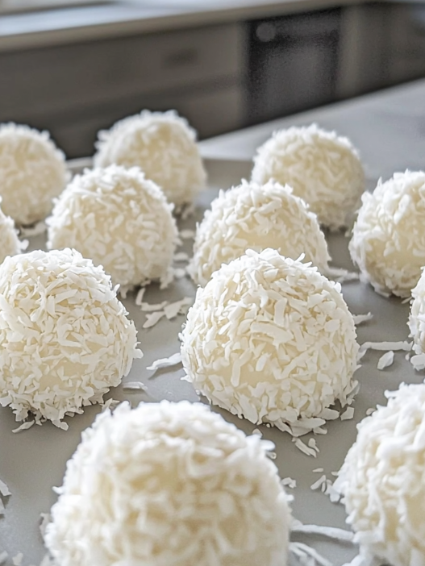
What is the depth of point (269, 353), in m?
0.197
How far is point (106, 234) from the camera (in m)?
0.255
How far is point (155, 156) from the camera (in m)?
0.305
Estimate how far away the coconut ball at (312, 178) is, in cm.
28.8
